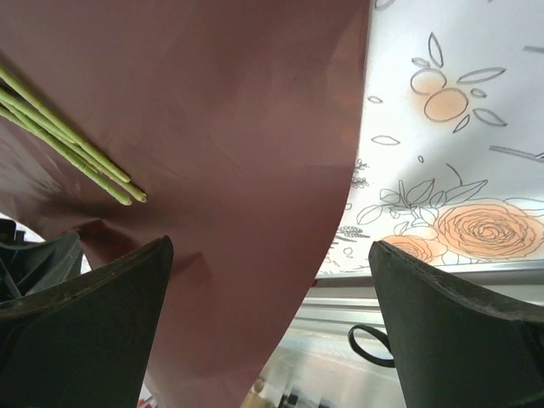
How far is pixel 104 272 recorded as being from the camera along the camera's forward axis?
3.95 inches

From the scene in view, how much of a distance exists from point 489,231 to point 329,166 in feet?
0.23

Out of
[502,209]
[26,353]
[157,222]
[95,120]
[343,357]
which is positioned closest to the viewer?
[26,353]

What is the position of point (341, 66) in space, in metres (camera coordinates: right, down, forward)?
(0.022, -0.044, 0.108)

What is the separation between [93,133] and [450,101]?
0.20m

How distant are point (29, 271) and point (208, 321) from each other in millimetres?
222

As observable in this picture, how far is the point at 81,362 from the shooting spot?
0.08m

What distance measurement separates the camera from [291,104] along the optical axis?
128 millimetres

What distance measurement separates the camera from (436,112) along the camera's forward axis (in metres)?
0.11

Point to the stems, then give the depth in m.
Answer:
(72, 144), 0.229 m

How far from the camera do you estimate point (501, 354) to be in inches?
2.48

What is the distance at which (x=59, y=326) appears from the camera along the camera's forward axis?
0.07 m

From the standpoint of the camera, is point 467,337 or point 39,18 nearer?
point 467,337

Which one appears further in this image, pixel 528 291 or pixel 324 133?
pixel 528 291

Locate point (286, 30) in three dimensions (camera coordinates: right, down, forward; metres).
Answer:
(0.004, -0.055, 0.105)

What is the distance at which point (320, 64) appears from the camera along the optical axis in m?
0.11

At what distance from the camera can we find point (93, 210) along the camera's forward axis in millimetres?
326

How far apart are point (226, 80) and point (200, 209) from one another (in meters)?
0.12
